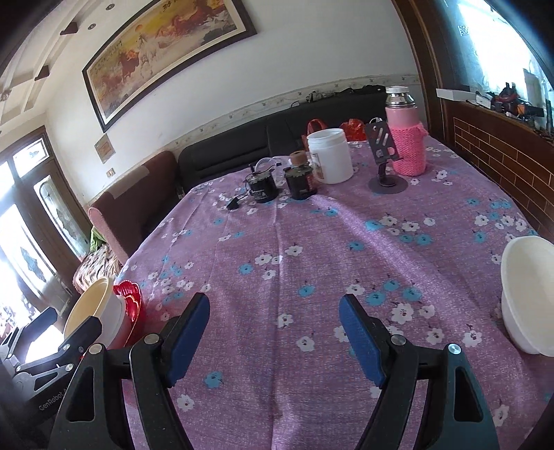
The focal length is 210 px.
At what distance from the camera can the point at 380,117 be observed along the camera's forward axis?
3.590 ft

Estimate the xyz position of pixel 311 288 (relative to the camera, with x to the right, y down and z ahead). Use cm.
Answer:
(4.6, 6.0, 25.1)

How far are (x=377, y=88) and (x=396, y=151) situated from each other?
4.362 feet

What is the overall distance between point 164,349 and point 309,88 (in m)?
1.750

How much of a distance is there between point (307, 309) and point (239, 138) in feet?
4.832

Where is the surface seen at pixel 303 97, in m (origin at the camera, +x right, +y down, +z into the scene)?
(0.232, -1.085, 1.362)

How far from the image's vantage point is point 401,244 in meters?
0.229

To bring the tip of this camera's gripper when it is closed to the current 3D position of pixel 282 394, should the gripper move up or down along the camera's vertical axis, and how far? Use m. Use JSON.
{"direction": "down", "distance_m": 0.108}

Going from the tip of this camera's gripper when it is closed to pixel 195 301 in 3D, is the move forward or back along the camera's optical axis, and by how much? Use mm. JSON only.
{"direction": "back", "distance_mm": 27}

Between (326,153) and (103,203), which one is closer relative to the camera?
(326,153)

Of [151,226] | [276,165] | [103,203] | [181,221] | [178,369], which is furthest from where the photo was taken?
[151,226]

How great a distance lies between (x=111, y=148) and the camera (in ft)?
5.682

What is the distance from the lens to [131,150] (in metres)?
1.754

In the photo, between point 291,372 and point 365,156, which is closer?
point 291,372

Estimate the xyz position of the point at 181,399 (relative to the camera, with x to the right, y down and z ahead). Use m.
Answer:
(-0.104, 0.180, 0.171)

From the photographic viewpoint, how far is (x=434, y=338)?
0.470ft

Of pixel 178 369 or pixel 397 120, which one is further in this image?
pixel 397 120

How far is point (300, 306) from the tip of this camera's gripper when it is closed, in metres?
0.117

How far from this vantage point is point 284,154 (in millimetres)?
1359

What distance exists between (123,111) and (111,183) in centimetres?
97.9

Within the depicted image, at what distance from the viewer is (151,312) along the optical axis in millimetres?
304

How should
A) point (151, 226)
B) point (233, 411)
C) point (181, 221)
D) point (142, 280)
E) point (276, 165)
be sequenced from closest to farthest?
point (233, 411), point (142, 280), point (276, 165), point (181, 221), point (151, 226)

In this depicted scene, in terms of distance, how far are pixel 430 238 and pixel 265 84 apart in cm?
165.3

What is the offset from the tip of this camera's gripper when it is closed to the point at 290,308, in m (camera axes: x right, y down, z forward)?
(0.019, 0.045, 0.107)

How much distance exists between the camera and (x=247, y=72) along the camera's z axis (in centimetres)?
128.1

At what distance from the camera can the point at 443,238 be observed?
22.2 cm

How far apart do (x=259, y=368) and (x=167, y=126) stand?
207.8 centimetres
